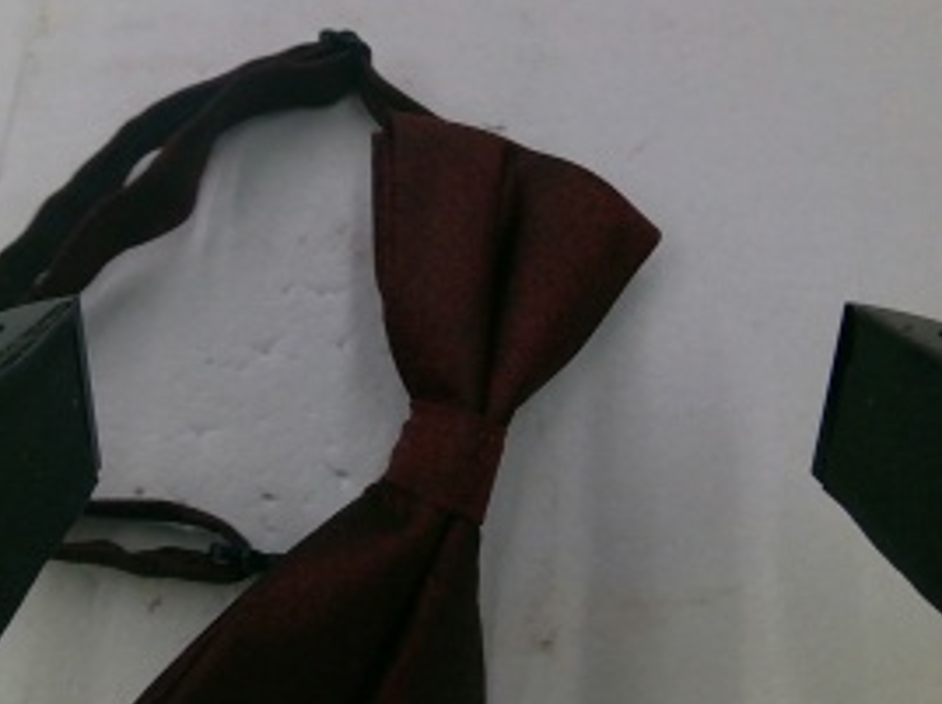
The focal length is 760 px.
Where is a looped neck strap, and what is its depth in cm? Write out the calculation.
Pixel: (103, 215)
Opposite edges: (147, 111), (194, 205)
Apparent size = √((194 - 147)² + (205 - 111)²) = 105 px
True size ≈ 2.1 cm
Depth = focal length × true size / apparent size = 760 × 2.1 / 105 = 15.2 cm
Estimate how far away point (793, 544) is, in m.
0.135
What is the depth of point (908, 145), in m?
0.155
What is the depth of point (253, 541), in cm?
14.2
